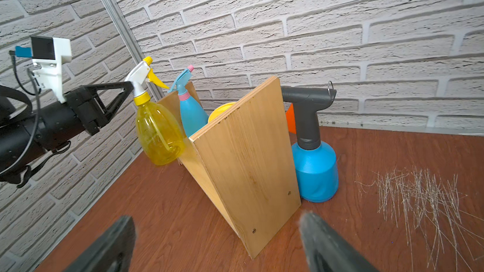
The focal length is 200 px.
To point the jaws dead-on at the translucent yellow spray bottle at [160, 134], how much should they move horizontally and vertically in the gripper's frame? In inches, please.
left by 4.7 inches and down by 4.6 inches
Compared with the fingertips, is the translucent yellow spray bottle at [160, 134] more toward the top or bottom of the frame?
top
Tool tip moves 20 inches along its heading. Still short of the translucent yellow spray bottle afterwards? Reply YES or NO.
NO
